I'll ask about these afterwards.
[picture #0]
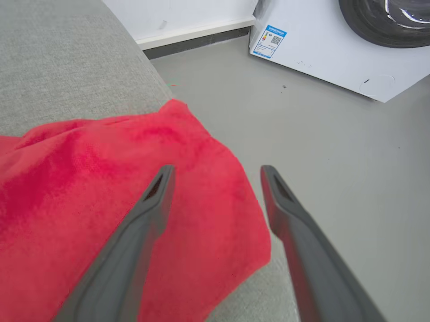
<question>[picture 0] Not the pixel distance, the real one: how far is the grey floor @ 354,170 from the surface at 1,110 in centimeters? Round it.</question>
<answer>My estimate is 86 cm.</answer>
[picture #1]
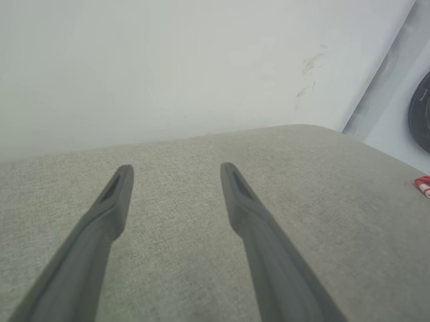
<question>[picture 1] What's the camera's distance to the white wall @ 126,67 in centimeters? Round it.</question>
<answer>About 37 cm.</answer>
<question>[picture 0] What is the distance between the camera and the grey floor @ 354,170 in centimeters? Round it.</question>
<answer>I'd estimate 74 cm.</answer>
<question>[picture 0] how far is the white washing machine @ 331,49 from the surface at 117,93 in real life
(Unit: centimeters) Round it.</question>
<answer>The distance is about 83 cm.</answer>
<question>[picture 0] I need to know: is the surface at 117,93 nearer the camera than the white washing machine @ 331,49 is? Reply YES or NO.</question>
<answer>YES</answer>
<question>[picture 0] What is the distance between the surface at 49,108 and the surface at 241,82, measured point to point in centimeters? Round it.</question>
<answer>Approximately 71 cm.</answer>
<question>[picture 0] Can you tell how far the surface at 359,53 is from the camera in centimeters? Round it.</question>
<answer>The camera is 75 cm from the surface at 359,53.</answer>
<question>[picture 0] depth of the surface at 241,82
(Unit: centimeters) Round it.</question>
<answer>The depth is 78 cm.</answer>
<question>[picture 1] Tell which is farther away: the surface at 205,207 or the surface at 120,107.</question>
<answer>The surface at 120,107 is deeper.</answer>
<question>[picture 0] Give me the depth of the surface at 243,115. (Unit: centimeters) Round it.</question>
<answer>Roughly 69 cm.</answer>
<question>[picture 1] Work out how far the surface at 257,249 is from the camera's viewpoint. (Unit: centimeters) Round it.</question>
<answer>About 7 cm from the camera.</answer>
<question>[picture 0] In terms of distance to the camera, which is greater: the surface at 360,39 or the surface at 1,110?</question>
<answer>Probably the surface at 360,39.</answer>
